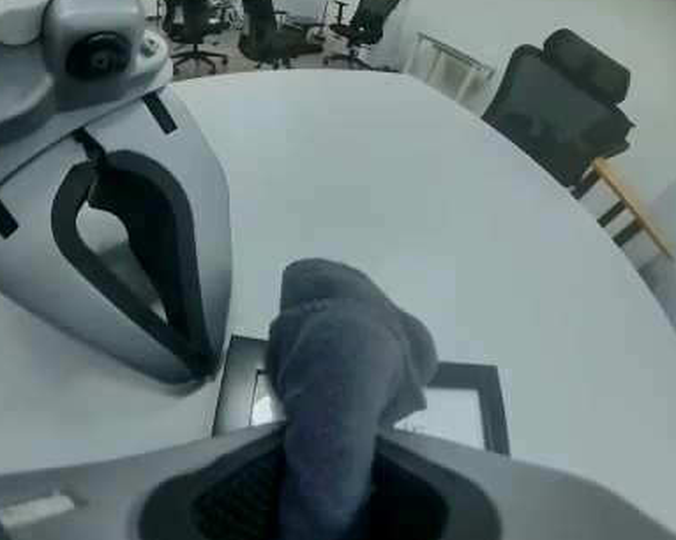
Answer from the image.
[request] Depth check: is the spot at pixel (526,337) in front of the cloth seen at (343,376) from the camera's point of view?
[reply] No
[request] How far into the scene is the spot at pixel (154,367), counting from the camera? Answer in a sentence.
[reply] The spot at pixel (154,367) lies at roughly 9.1cm from the camera.
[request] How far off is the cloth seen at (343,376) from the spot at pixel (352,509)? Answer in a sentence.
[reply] A straight line from the spot at pixel (352,509) to the cloth seen at (343,376) would be 4.3cm long.
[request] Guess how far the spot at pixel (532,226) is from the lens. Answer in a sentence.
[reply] The z-distance from the camera to the spot at pixel (532,226) is 30.4cm.
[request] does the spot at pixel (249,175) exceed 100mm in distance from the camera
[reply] Yes
